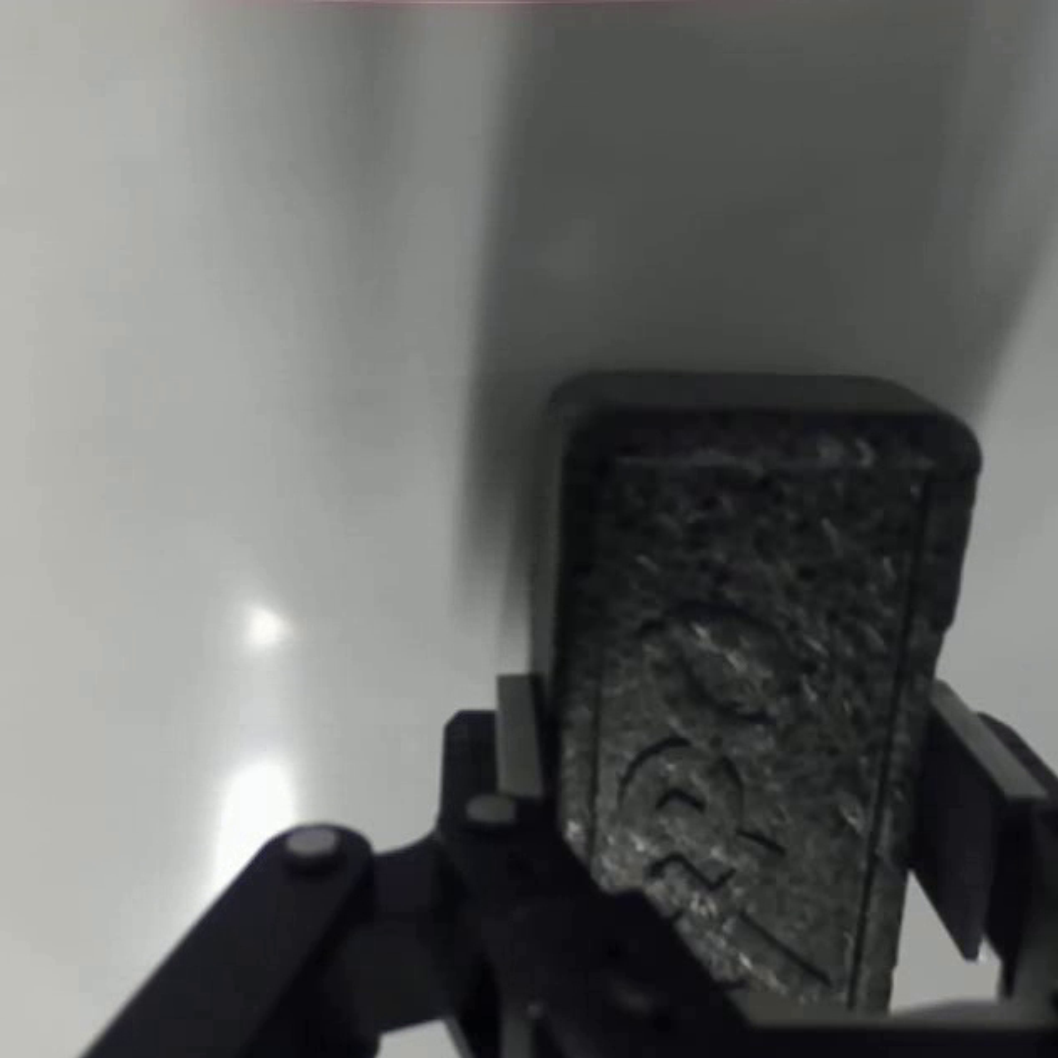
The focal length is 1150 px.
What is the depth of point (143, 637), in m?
0.17
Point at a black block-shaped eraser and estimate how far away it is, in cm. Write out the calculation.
Location: (752, 554)
Endpoints: (550, 651), (923, 715)
Size in pixels = sqrt((923 - 550)^2 + (715 - 651)^2) = 378 px
True size ≈ 4.8 cm
Depth = focal length * true size / size in pixels = 1150 * 4.8 / 378 = 14.6 cm
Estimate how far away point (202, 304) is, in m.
0.15
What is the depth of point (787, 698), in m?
0.14
